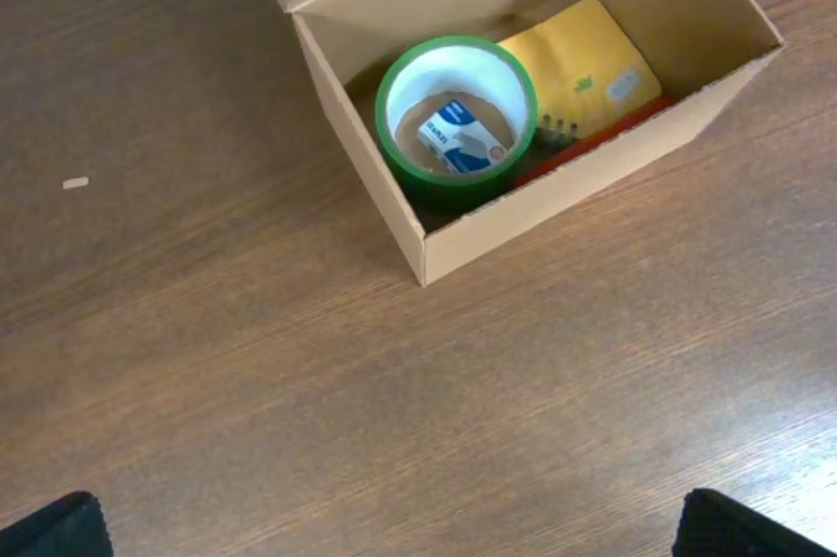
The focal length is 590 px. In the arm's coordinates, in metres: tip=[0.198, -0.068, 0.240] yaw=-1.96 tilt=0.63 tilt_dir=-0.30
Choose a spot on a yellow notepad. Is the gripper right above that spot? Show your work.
Yellow notepad: pixel (581, 58)
Where the gripper would land: (425, 445)
Error right in the image: about 0.098 m
Error up in the image: about 0.236 m
Image right, in the arm's axes = (cos(yaw), sin(yaw)) = (cos(-1.96), sin(-1.96)) = (-0.379, -0.925)
Image up, in the arm's axes = (-sin(yaw), cos(yaw)) = (0.925, -0.379)
Move = error right * image right + error up * image up = 0.098 * (-0.379, -0.925) + 0.236 * (0.925, -0.379) = (0.181, -0.180) m
New position = tip + move = (0.198, -0.068) + (0.181, -0.180) = (0.379, -0.248) m
Distance to move = sqrt(0.181^2 + (-0.180)^2) = 0.255 m
Lined up (within 0.02 m)? 0.255 >= 0.02, so no
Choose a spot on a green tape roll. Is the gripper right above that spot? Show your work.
Green tape roll: pixel (464, 65)
Where the gripper would land: (425, 445)
Error right in the image: about 0.024 m
Error up in the image: about 0.225 m
Image right, in the arm's axes = (cos(yaw), sin(yaw)) = (cos(-1.96), sin(-1.96)) = (-0.379, -0.925)
Image up, in the arm's axes = (-sin(yaw), cos(yaw)) = (0.925, -0.379)
Move = error right * image right + error up * image up = 0.024 * (-0.379, -0.925) + 0.225 * (0.925, -0.379) = (0.199, -0.107) m
New position = tip + move = (0.198, -0.068) + (0.199, -0.107) = (0.397, -0.175) m
Distance to move = sqrt(0.199^2 + (-0.107)^2) = 0.226 m
Lined up (within 0.02 m)? 0.226 >= 0.02, so no
